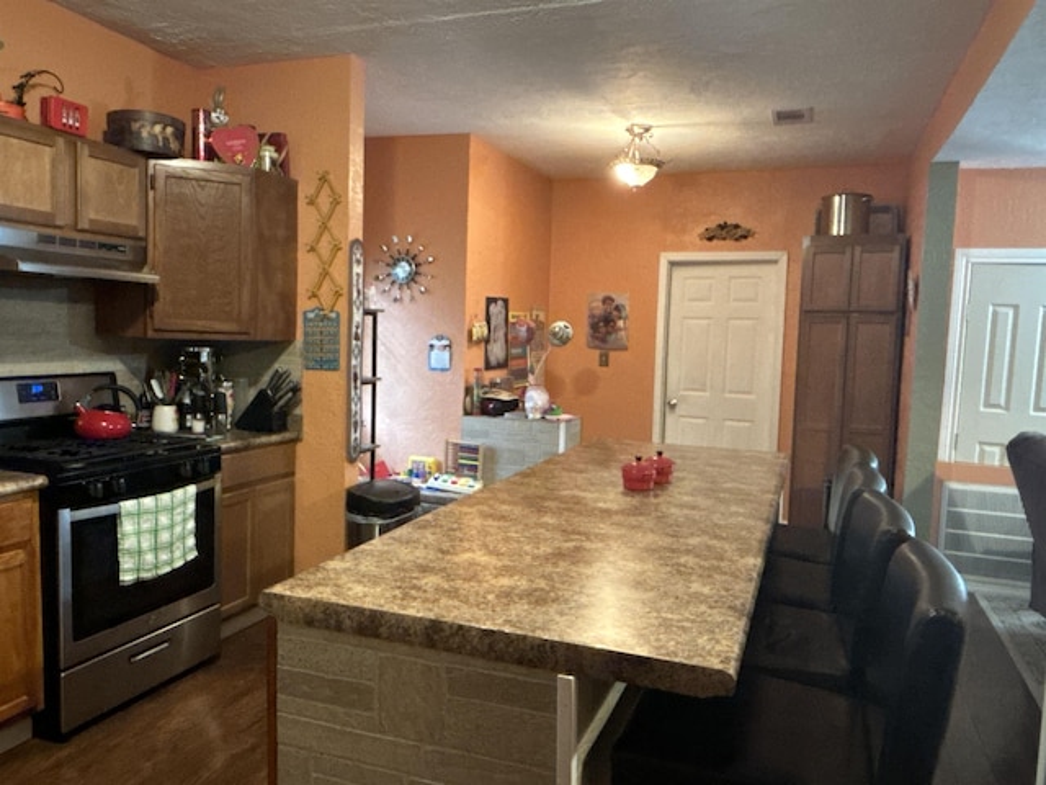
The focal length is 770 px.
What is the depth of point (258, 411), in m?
3.555
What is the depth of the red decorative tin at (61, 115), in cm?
279.3
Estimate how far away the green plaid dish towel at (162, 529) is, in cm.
273.4
